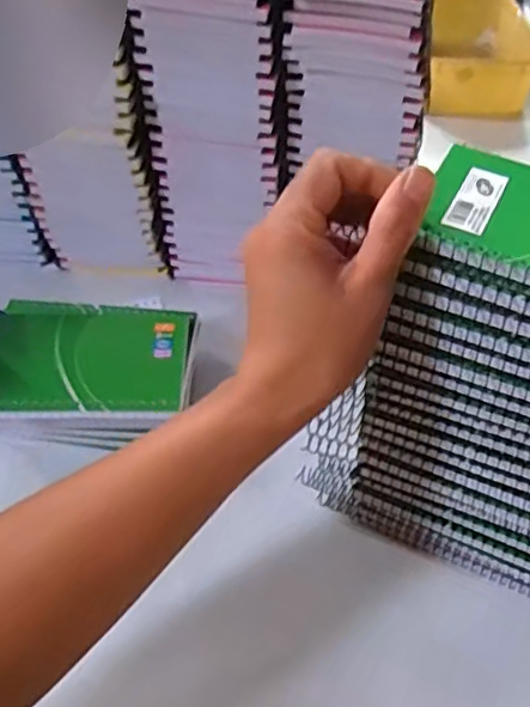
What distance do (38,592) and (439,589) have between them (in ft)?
0.78

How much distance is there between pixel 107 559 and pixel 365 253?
0.17 m

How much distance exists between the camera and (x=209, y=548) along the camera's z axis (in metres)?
0.44

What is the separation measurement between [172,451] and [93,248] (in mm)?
341

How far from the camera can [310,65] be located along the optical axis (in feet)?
1.55

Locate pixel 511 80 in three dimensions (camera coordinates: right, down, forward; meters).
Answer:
(0.275, -0.303, 0.770)

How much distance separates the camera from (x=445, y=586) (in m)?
0.41

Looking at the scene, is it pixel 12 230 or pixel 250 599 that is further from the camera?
pixel 12 230

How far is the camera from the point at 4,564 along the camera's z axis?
0.899 ft

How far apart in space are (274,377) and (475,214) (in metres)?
0.12

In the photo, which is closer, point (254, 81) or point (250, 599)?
point (250, 599)

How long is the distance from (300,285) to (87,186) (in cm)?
30.3

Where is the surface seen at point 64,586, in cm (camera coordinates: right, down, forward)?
(-7.9, 9.3, 28.3)

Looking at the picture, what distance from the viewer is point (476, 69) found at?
757 millimetres

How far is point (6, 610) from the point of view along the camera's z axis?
0.897 feet

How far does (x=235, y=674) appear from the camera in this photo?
15.19 inches

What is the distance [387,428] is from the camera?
37.6 centimetres

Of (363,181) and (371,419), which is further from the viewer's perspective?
(371,419)

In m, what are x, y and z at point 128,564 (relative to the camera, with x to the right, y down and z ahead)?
(-0.056, 0.089, 0.298)

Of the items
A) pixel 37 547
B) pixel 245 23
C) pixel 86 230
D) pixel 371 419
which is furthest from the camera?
pixel 86 230

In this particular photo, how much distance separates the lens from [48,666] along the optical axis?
29.2 cm

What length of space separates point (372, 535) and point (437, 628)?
0.07 m

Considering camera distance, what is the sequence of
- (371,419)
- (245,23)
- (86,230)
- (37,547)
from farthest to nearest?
(86,230) → (245,23) → (371,419) → (37,547)
